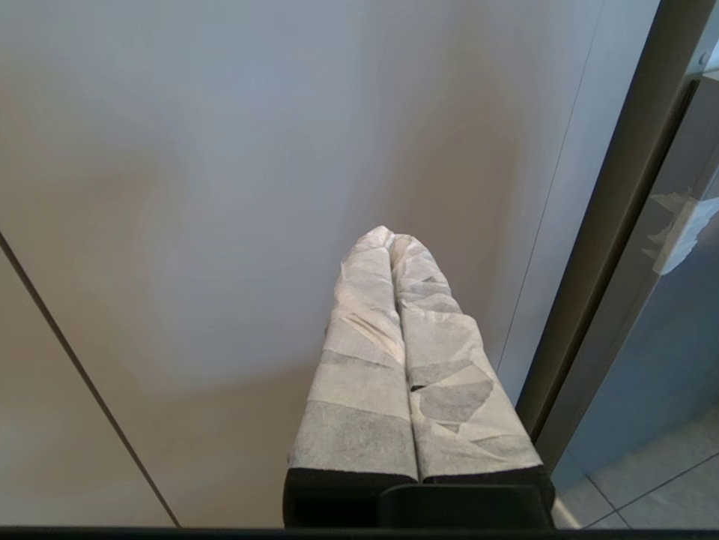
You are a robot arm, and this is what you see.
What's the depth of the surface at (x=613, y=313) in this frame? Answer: About 616 mm.
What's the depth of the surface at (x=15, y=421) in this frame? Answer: About 398 mm.
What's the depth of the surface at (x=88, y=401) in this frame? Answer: About 420 mm.
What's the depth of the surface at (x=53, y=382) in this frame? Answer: About 390 mm.
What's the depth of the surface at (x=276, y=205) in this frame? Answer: About 377 mm.
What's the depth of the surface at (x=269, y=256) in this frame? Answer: About 405 mm.
